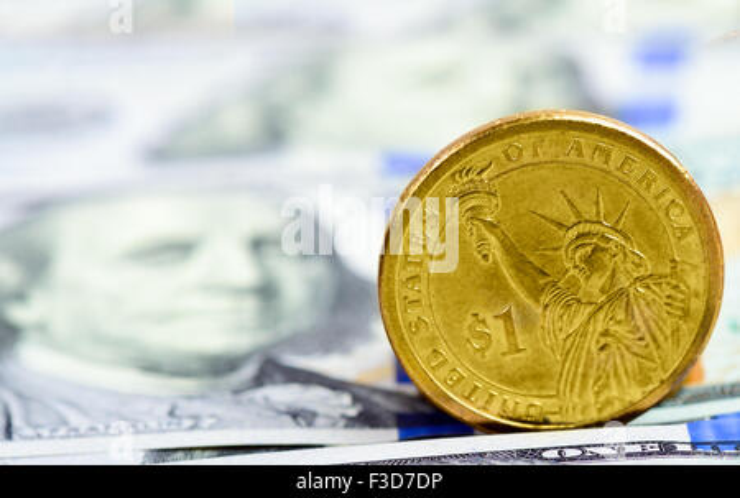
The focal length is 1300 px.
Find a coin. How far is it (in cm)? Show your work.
Location: (550, 272)
Edge pixels: (382, 314), (717, 232)
Size in the image = √((717 - 382)² + (314 - 232)²) = 345 px
Real size ≈ 2.6 cm
Distance = focal length × real size / size in the image = 1300 × 2.6 / 345 = 9.8 cm
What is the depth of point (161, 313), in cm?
13.2
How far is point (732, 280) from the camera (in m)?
0.130
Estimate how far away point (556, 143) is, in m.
0.098
